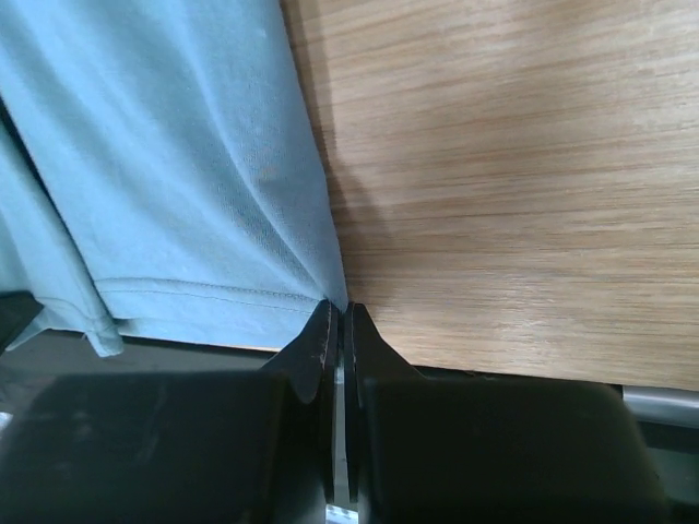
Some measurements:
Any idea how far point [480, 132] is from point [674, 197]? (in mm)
About 48mm.
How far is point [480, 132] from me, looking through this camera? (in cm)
The camera is 10.9cm from point [480, 132].
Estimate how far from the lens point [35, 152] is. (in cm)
I'd estimate 17.1cm.
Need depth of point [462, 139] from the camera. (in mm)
Somewhere near 112mm.
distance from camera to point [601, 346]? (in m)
It's 0.129m away.
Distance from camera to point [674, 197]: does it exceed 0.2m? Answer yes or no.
No
